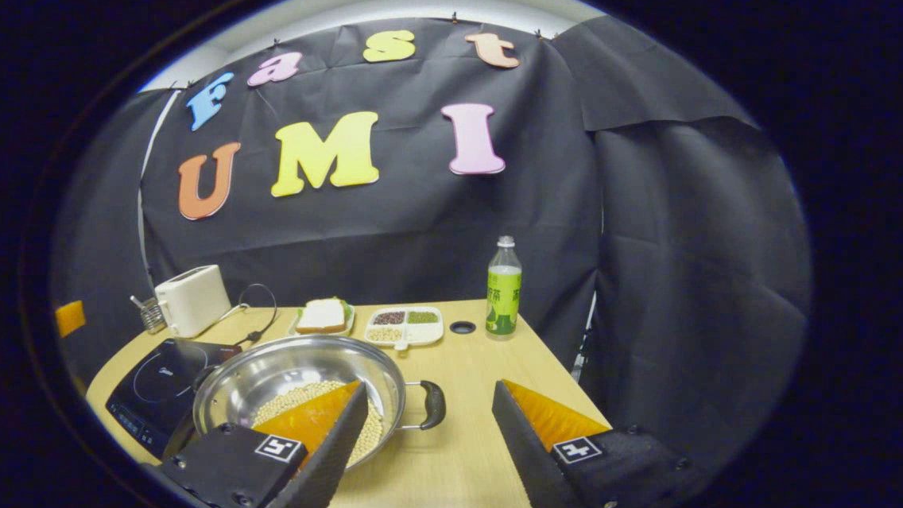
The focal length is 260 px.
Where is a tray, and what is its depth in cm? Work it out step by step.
Position in the image: (418, 334)
Endpoints: (365, 330), (444, 325)
Size in pixels = sqrt((444 - 365)**2 + (330 - 325)**2) = 79 px
Real size ~ 16.9 cm
Distance = focal length * real size / size in pixels = 260 * 16.9 / 79 = 55.6 cm
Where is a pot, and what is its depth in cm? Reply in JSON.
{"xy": [302, 359], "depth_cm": 34.4}
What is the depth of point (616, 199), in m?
0.587
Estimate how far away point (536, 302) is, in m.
0.829
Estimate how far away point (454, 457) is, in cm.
22.9
